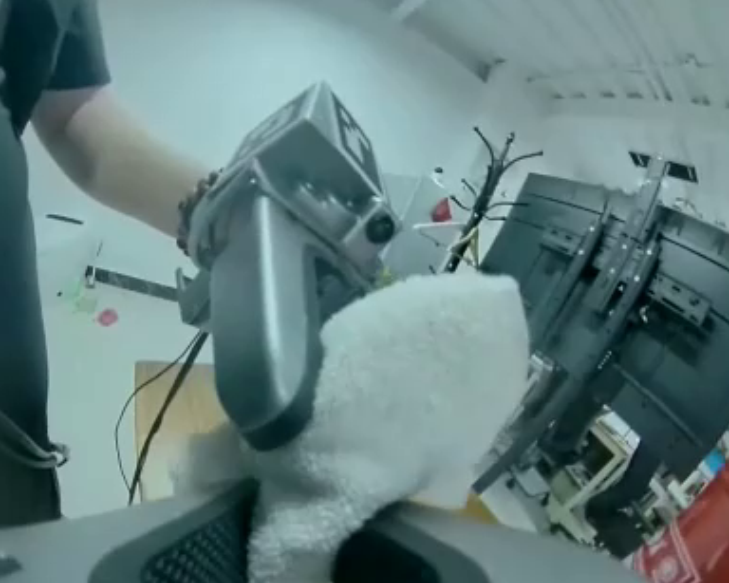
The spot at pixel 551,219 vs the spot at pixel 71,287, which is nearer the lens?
spot at pixel 551,219

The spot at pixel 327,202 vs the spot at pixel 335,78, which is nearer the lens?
spot at pixel 327,202

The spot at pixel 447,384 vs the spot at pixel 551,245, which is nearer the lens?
spot at pixel 447,384

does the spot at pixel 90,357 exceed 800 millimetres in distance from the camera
Yes

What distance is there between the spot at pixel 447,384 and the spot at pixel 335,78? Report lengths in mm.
2377

